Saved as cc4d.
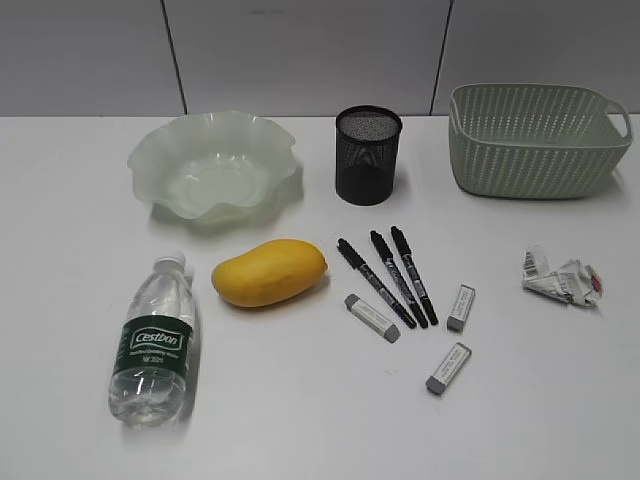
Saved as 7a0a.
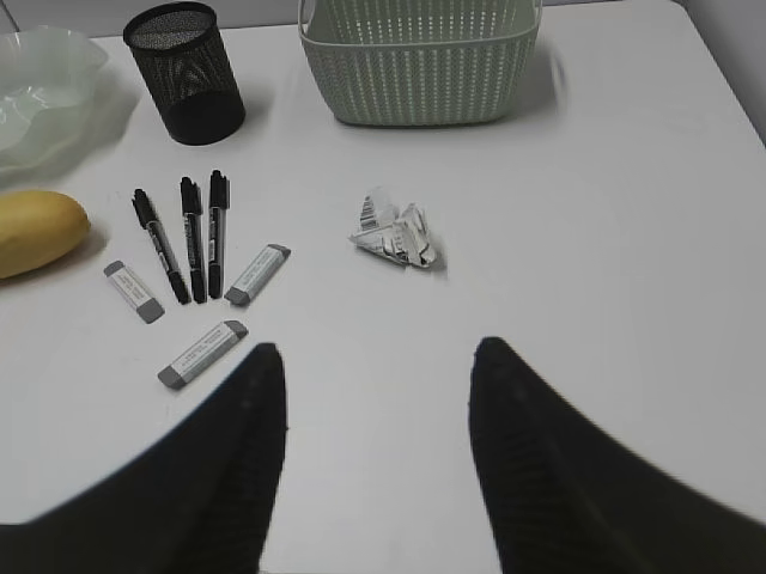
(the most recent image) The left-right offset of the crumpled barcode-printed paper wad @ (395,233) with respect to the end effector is 0.018 m to the right.
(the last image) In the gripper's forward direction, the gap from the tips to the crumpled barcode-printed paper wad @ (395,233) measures 0.316 m.
